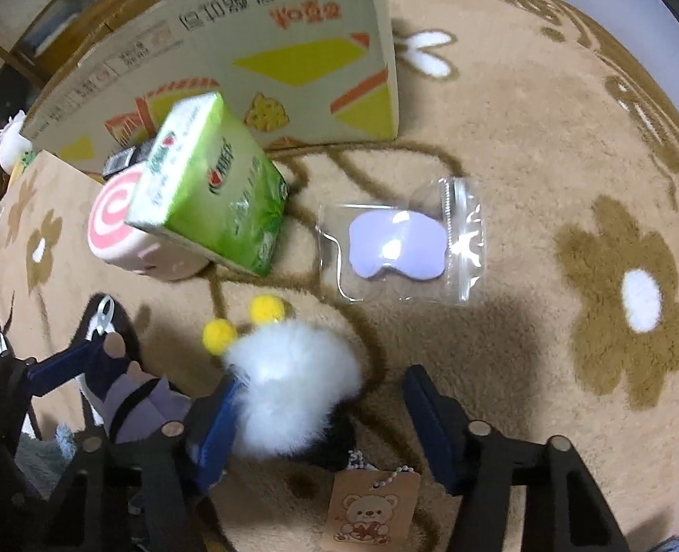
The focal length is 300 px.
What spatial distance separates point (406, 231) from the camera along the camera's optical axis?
0.120 m

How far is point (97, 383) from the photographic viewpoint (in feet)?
0.347

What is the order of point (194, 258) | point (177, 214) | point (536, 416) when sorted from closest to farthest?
point (177, 214) < point (536, 416) < point (194, 258)

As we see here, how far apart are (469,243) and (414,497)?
11.6 centimetres

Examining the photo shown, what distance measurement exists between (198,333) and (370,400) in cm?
9.5

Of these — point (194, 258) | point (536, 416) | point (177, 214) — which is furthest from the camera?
point (194, 258)

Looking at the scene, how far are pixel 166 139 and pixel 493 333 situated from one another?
0.151 meters

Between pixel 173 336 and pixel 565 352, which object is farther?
pixel 173 336

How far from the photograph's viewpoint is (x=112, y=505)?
0.044 metres

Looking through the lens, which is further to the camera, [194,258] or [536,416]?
[194,258]

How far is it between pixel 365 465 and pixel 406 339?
2.35 inches

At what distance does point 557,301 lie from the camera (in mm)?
111

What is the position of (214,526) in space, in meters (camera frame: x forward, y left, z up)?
(0.117, 0.072, -0.147)

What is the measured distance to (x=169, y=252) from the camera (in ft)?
0.400

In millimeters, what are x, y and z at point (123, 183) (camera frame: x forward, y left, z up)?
(119, 110, 50)

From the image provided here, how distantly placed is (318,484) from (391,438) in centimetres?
4.2

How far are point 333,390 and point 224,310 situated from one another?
0.258 ft

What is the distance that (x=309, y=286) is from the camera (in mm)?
138

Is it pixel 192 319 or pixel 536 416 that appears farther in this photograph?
pixel 192 319

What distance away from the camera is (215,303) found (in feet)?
0.482

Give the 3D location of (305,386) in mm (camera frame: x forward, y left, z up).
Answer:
(92, 11, -36)

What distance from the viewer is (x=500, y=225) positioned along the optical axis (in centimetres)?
12.4

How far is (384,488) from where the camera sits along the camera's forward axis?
10.6 centimetres
